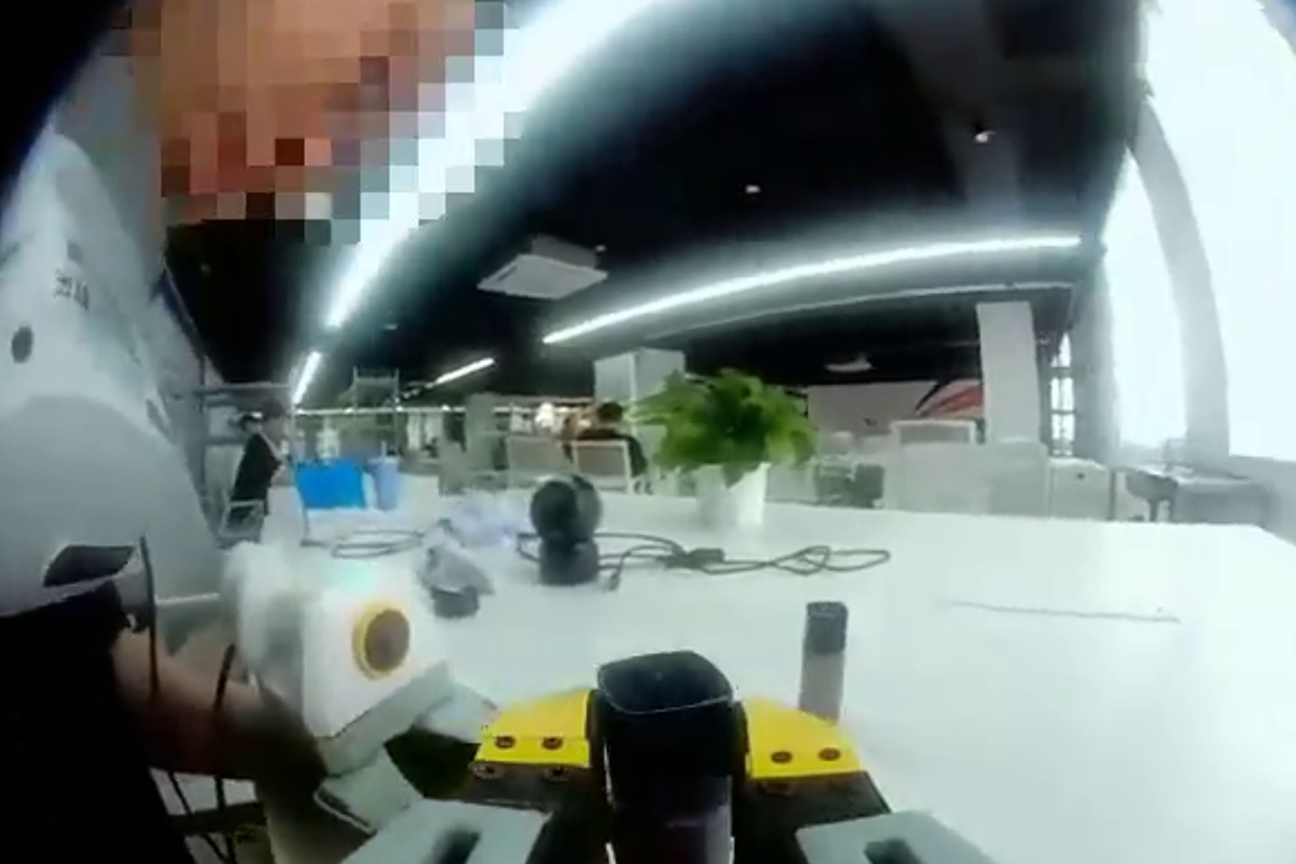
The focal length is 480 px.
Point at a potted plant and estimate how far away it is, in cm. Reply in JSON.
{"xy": [733, 424], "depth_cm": 88.9}
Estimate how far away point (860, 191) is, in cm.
280.5
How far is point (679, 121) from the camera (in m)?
2.207
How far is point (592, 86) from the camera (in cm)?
185.2
